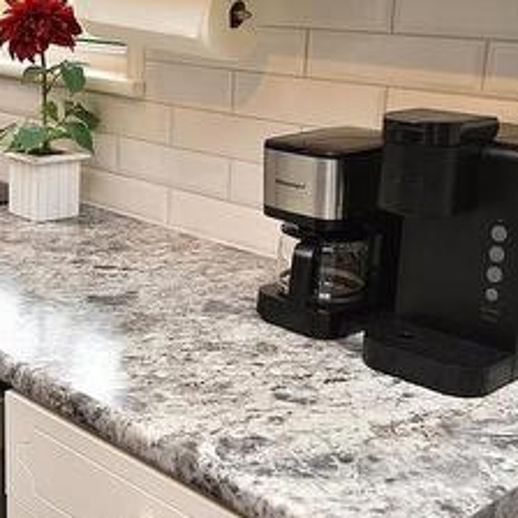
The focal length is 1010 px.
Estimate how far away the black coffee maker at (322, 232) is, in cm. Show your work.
Edges: (332, 126), (323, 339)
Physical size ≈ 27.4 cm
Apparent size = √((332 − 323)² + (339 − 126)²) = 213 px
Distance = focal length × physical size ÷ apparent size = 1010 × 27.4 ÷ 213 = 129.9 cm
